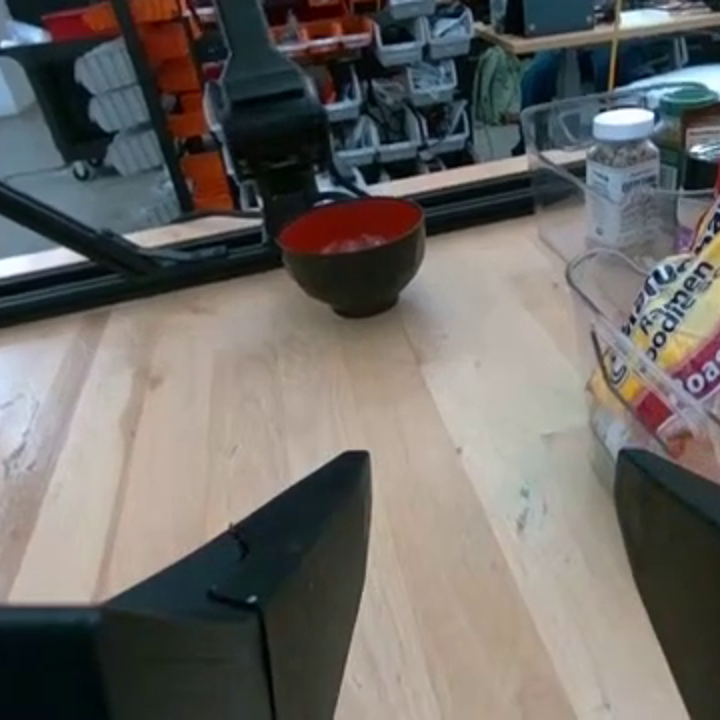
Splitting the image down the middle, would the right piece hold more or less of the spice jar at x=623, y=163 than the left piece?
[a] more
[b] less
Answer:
[a]
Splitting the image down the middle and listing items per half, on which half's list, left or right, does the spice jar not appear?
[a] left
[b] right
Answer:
[a]
